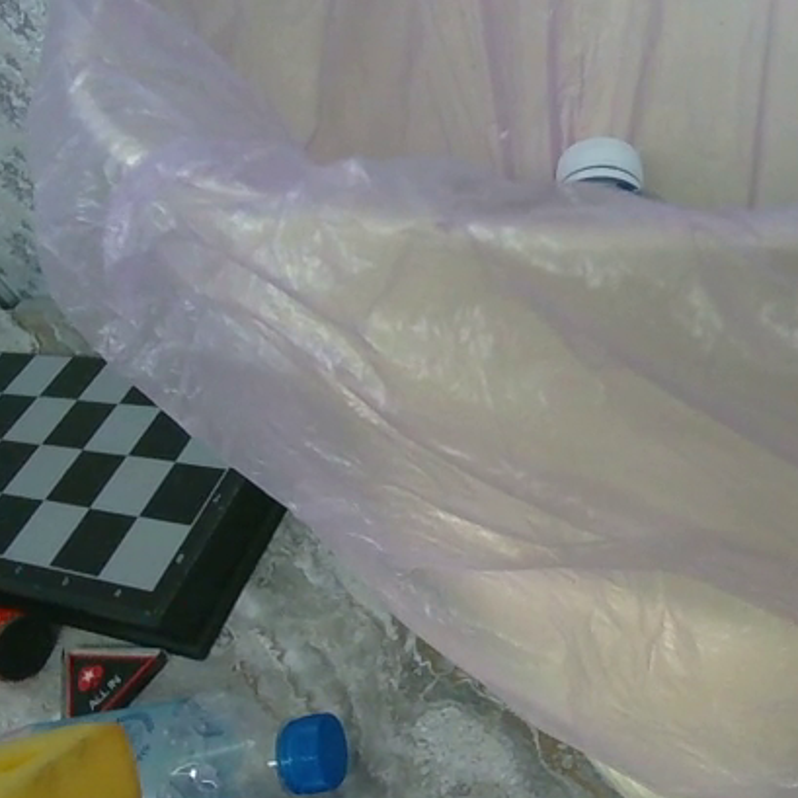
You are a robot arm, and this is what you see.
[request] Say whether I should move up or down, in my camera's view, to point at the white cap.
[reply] Up
